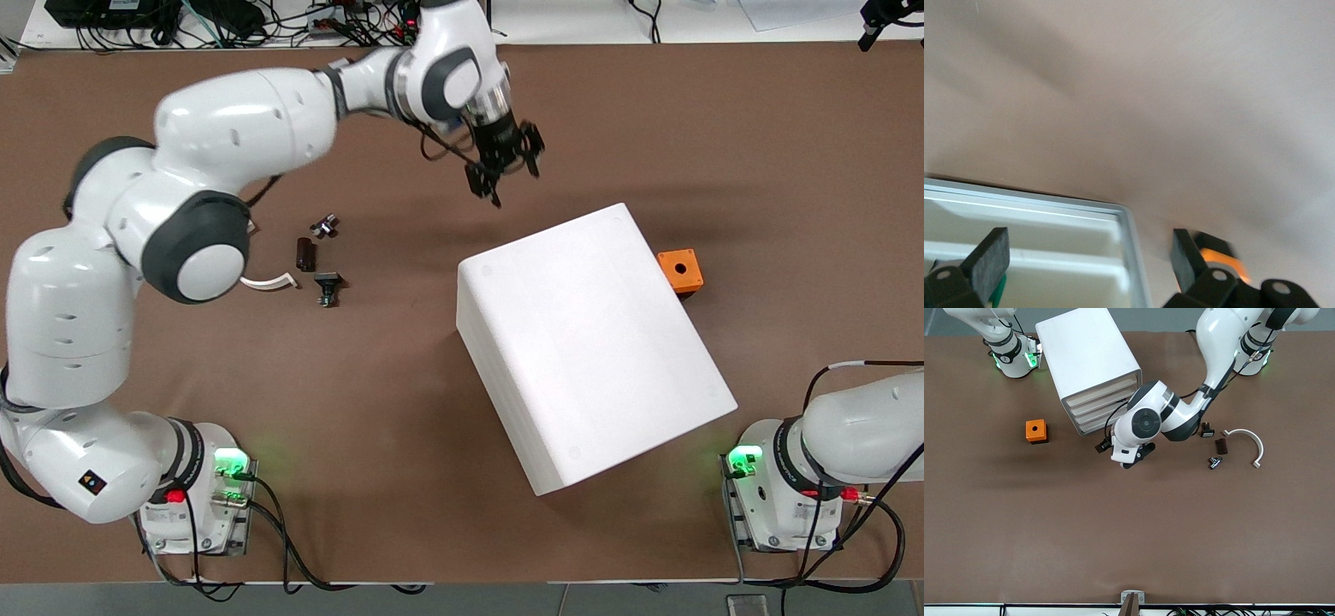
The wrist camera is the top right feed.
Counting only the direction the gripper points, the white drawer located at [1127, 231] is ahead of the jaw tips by 18.4 centimeters.
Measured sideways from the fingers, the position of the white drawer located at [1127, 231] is 3.5 centimeters to the right.
